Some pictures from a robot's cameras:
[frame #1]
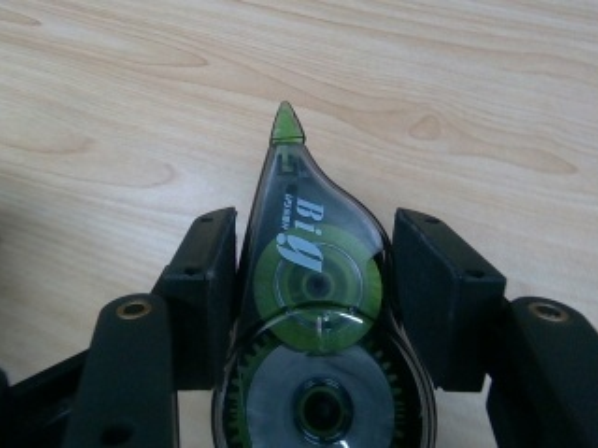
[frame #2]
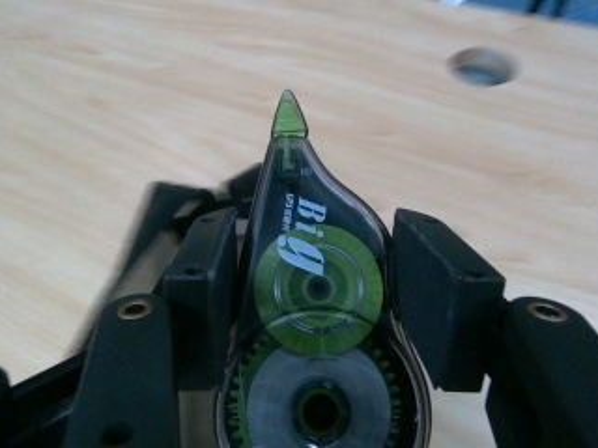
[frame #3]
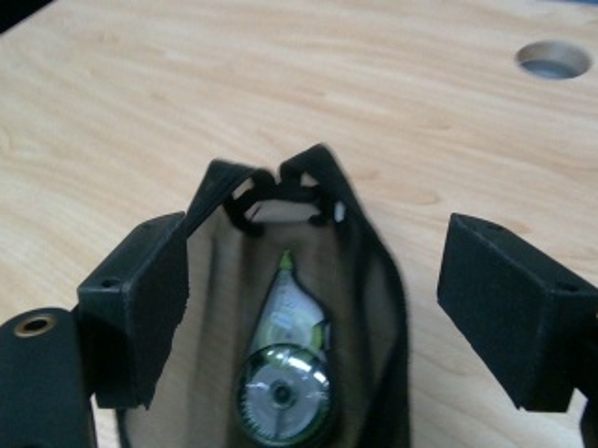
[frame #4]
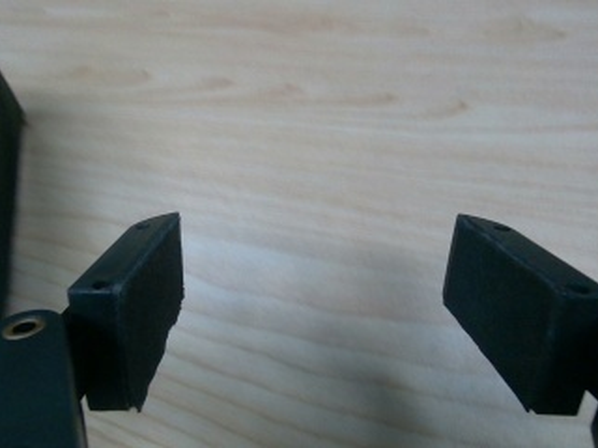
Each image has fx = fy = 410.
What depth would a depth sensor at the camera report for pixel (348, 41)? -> Approximately 22.7 centimetres.
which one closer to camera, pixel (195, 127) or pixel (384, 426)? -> Pixel (384, 426).
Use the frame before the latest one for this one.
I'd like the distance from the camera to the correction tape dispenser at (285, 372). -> I'd say 18.7 centimetres.
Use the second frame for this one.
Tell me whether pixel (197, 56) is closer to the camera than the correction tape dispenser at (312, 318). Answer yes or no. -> No.
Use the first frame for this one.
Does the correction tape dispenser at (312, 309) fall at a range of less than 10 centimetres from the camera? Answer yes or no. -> Yes.
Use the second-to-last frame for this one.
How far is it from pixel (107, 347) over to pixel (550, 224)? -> About 24.3 centimetres.
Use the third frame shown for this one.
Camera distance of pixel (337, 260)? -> About 23.7 centimetres from the camera.
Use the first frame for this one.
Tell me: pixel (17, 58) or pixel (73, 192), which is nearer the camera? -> Should be pixel (73, 192).
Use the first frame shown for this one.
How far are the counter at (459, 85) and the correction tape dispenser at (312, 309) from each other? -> Just about 14.8 centimetres.
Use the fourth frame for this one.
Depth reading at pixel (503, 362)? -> Roughly 8.3 centimetres.
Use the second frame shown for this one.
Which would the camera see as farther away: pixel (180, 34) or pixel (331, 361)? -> That would be pixel (180, 34).
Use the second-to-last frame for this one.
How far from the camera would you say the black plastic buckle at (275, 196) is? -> The camera is 23.6 centimetres from the black plastic buckle at (275, 196).
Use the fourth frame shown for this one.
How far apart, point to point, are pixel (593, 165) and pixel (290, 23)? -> Around 17.2 centimetres.
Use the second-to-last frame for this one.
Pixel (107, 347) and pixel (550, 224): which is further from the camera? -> Pixel (550, 224), it's more distant.
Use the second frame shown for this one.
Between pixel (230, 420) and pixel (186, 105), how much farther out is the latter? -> Something like 24.3 centimetres.
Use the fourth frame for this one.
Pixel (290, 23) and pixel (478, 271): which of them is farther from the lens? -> My answer is pixel (290, 23).
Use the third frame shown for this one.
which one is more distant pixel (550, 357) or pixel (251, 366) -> Pixel (251, 366) is farther.
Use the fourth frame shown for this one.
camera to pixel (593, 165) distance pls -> Its depth is about 16.8 centimetres.
